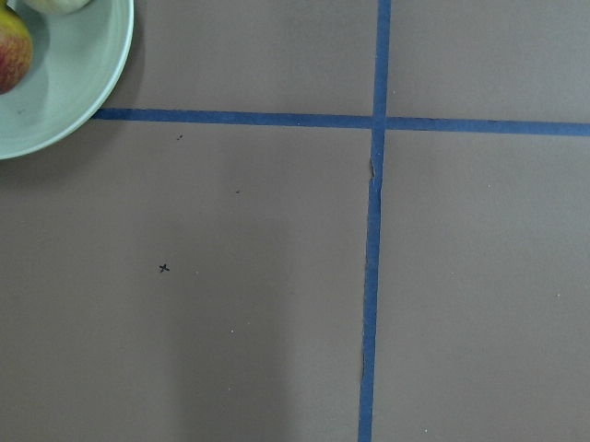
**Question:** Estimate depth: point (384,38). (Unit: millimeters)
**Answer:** Around 342 millimeters.

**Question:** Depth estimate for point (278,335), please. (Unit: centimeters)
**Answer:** About 34.2 centimeters from the camera.

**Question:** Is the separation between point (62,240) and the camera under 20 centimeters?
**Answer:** no

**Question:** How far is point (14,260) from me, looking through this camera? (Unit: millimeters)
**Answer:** Roughly 353 millimeters.

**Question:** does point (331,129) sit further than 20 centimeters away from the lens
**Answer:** yes

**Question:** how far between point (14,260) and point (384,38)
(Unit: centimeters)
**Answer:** Looks like 35.4 centimeters.

